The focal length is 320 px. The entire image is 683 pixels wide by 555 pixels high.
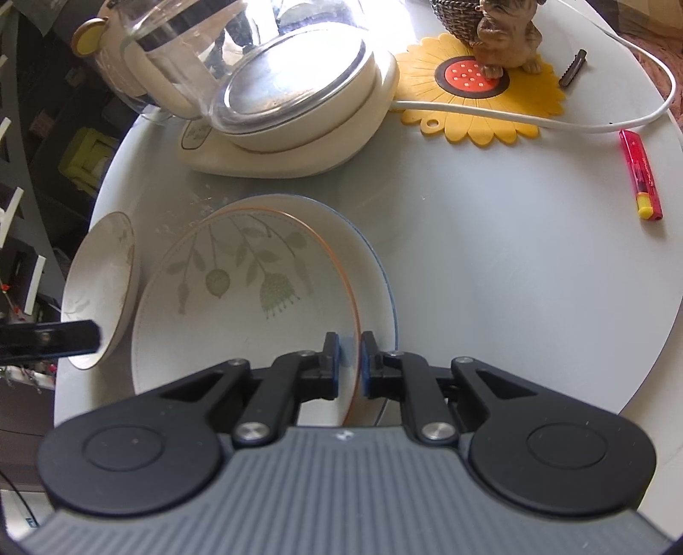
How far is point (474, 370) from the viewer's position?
82 millimetres

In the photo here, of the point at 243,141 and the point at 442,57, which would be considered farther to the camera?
the point at 442,57

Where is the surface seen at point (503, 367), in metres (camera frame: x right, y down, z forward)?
(0.091, 0.060, 0.161)

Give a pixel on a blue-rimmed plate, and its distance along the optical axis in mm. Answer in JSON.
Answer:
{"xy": [376, 265], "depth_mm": 161}

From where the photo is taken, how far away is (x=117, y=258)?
298 mm

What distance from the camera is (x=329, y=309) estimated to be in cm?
16.7

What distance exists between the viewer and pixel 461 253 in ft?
0.634

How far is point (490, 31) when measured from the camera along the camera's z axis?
19.0 centimetres

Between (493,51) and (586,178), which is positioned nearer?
(586,178)

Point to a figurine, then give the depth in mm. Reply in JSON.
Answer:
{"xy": [507, 33], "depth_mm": 185}

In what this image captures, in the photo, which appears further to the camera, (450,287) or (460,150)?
(460,150)

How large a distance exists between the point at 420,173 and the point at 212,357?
193 millimetres

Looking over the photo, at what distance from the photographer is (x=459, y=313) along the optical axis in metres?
0.181

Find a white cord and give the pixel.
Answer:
(554,123)

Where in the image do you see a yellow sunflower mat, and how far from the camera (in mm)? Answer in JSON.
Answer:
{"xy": [482, 94], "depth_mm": 226}

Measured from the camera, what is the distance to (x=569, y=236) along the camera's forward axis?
0.172 m

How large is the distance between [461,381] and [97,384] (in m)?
0.412

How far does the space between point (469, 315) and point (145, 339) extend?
0.706 feet

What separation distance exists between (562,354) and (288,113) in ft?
0.781

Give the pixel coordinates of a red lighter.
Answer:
[640,179]

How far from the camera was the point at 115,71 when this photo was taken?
26.4cm

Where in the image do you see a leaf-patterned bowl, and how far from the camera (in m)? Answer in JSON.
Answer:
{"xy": [243, 308], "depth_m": 0.193}

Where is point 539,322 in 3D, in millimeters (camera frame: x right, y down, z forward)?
(116, 35, 162)
